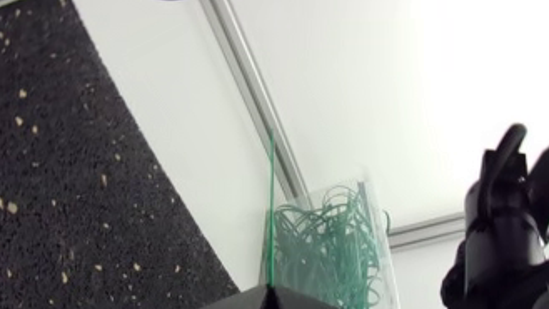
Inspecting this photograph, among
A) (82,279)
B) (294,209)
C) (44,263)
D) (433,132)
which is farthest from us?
(433,132)

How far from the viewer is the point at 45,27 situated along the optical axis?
0.206m

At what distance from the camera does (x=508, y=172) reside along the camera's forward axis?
243 mm

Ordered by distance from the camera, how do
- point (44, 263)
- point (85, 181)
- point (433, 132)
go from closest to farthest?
1. point (44, 263)
2. point (85, 181)
3. point (433, 132)

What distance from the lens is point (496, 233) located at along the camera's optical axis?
20.5cm

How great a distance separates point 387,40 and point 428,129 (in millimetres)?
198

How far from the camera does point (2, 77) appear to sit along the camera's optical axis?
166 mm

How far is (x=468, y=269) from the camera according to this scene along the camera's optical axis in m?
0.207

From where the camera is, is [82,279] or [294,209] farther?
[294,209]

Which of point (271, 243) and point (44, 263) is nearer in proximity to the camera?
point (44, 263)

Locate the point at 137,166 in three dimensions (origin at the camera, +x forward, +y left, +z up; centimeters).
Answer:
(27.7, 10.4, -0.8)

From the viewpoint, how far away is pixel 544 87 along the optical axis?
2.058 feet

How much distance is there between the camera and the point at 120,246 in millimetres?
231

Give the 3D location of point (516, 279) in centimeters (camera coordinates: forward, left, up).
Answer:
(16.6, -13.1, -6.4)

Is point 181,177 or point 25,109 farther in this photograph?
point 181,177

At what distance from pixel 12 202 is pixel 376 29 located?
0.599 m

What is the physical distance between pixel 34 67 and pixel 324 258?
0.401 m

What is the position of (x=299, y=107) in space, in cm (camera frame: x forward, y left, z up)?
(70.2, -4.6, 8.7)

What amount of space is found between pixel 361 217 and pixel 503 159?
1.003 ft

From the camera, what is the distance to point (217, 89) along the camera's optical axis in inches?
21.31

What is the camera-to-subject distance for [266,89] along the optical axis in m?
0.669

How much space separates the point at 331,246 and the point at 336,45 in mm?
344

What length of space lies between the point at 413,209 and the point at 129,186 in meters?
0.695
